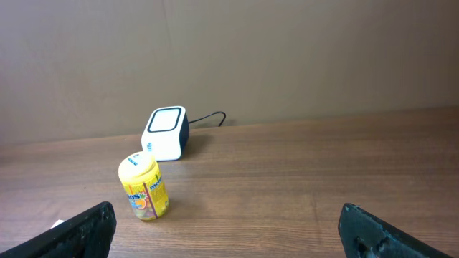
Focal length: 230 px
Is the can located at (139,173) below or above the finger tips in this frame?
Above.
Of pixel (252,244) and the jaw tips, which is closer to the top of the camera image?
The jaw tips.
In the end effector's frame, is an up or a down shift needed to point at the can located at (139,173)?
Down.
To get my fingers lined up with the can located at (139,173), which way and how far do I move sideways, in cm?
Left: 12.5 cm.
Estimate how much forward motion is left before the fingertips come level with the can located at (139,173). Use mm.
Approx. 198 mm.
